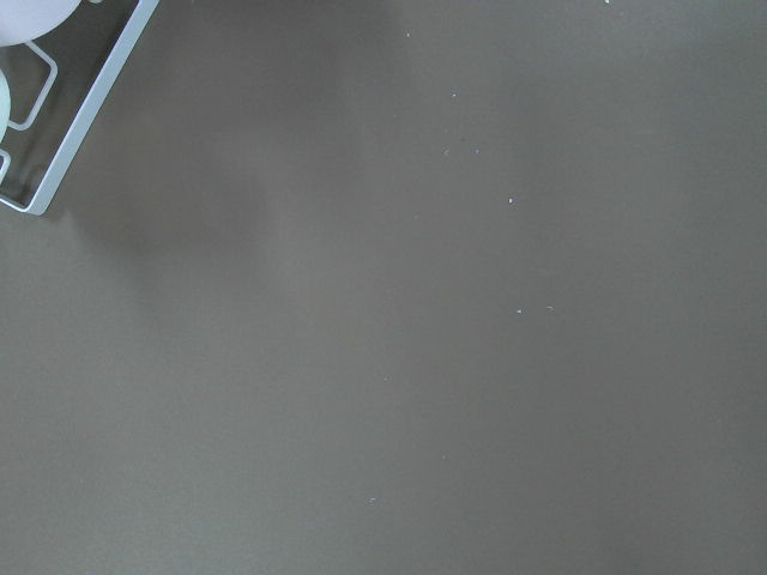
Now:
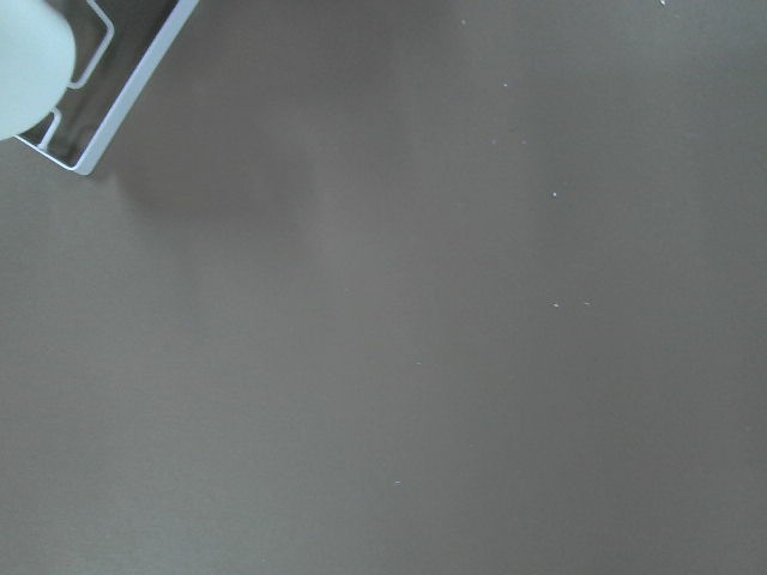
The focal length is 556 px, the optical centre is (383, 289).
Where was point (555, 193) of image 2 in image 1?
[511, 199]
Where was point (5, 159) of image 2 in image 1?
out of view
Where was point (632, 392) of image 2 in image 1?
[602, 393]
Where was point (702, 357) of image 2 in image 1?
[670, 354]
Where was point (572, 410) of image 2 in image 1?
[543, 416]
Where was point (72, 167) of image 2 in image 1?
[25, 208]
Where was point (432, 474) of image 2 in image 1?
[408, 490]
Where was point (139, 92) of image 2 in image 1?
[88, 128]
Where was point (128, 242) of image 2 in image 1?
[88, 279]
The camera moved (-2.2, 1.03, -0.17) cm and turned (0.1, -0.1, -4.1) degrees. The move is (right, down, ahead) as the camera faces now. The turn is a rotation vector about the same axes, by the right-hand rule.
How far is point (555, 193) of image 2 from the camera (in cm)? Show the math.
Same point in image 1: (511, 199)
Lens distortion: small
Without the rotation = (511, 199) rotated by (-0.1, 0.1, 4.1) degrees = (518, 209)
Parallax in x = 518 − 555 = -37 px
Pixels from centre = 518 − 383 = 135 px
Depth = (focal length × move right − pixels from centre × move ahead) ÷ parallax = (556 × (-2.2) − 135 × (-0.17)) ÷ (-37) = (-1223.2 − (-22.95)) ÷ (-37) = -1200.25 ÷ (-37) = 32.4 cm
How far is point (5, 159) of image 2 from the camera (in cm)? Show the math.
Same point in image 1: out of view, so can't triangulate
Estimated depth ≈ 33.6 cm
